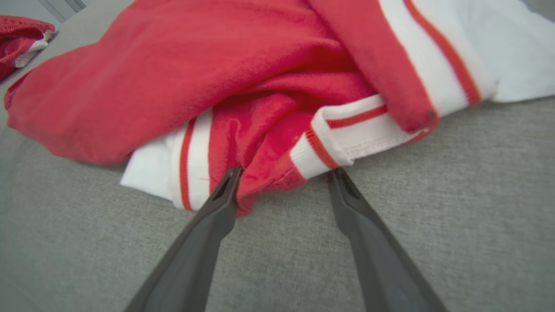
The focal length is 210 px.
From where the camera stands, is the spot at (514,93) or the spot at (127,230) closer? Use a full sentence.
Of the spot at (514,93) and the spot at (127,230), the one in front from the camera's view is the spot at (514,93).

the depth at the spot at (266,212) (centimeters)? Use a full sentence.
Measured from the camera, the spot at (266,212) is 9.9 centimetres away.

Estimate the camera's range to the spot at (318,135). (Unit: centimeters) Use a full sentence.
From the look of it, the spot at (318,135) is 7.3 centimetres from the camera.

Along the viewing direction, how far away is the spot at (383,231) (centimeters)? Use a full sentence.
The spot at (383,231) is at a depth of 6.9 centimetres.

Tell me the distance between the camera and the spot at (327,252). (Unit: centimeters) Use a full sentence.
The z-distance from the camera to the spot at (327,252) is 8.6 centimetres.

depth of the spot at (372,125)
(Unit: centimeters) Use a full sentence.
The distance from the camera to the spot at (372,125) is 7.8 centimetres.

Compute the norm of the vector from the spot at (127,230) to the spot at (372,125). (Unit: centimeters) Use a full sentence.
The vector from the spot at (127,230) to the spot at (372,125) has a length of 13.4 centimetres.

